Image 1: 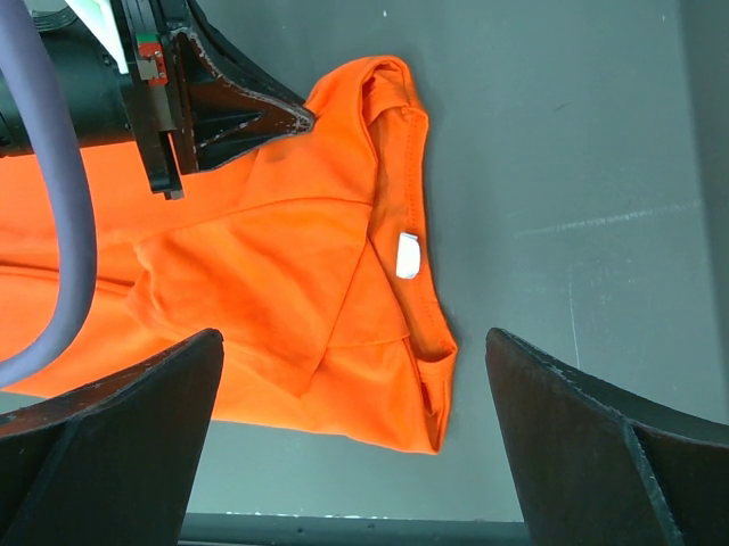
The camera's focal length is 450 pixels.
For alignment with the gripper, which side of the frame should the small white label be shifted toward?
Left
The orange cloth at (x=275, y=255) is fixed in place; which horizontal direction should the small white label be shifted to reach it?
Left
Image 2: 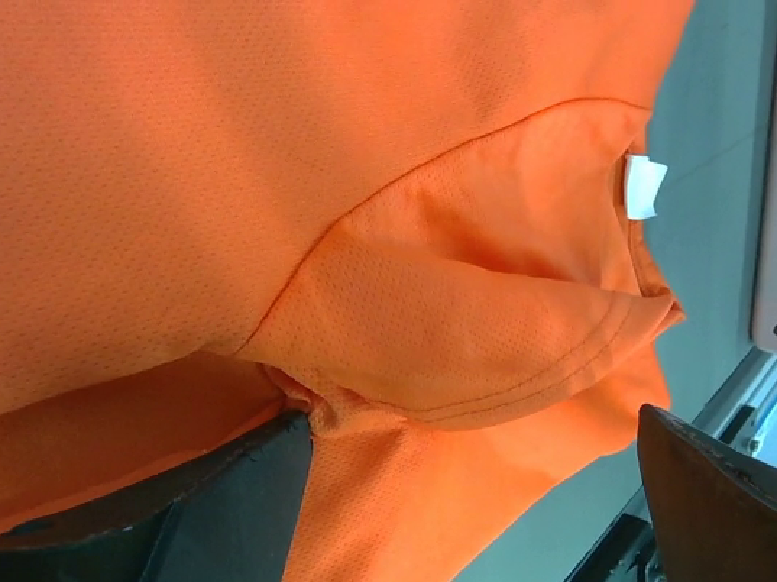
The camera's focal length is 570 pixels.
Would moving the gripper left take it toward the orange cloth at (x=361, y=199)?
Yes
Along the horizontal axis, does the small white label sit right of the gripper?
Yes
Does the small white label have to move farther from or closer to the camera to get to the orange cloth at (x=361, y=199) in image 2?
Closer
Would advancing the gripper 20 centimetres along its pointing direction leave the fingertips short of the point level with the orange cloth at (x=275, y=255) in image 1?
No
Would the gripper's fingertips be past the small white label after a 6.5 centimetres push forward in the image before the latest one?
No
